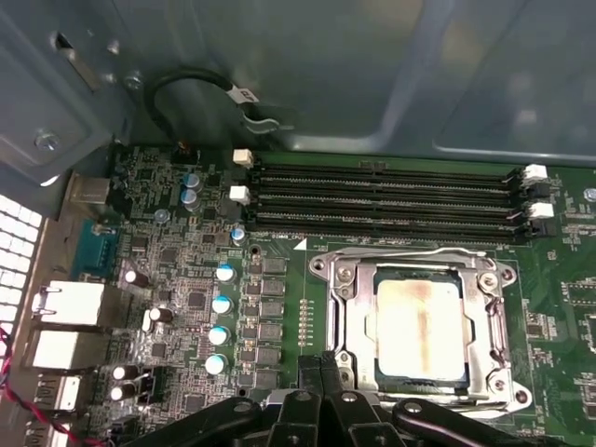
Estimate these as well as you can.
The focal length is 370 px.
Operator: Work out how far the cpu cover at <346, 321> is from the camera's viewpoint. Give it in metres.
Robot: 0.170m
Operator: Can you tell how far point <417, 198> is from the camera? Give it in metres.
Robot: 0.192m
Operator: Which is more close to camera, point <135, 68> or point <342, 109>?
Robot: point <135, 68>
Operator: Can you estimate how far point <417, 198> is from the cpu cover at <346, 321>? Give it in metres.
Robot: 0.074m
